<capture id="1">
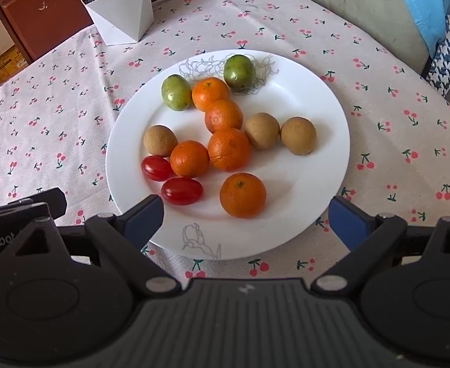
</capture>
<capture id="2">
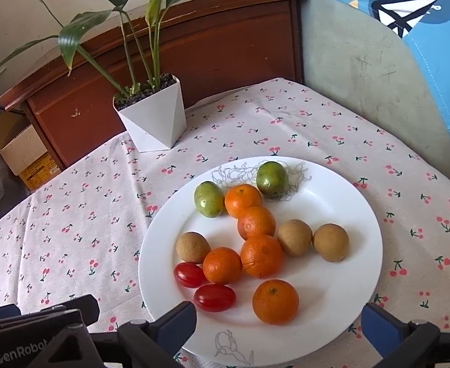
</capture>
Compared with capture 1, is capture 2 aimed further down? no
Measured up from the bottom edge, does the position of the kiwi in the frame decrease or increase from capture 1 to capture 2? decrease
